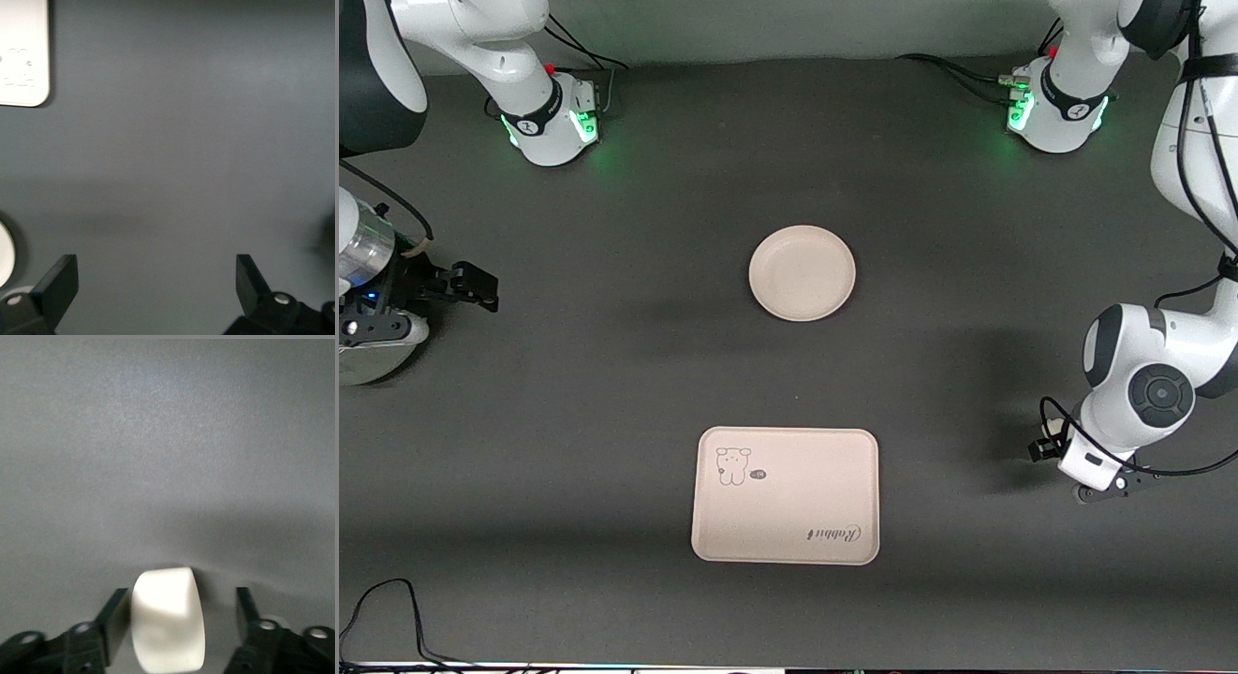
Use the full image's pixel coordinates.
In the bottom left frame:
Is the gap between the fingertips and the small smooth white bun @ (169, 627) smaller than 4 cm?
Yep
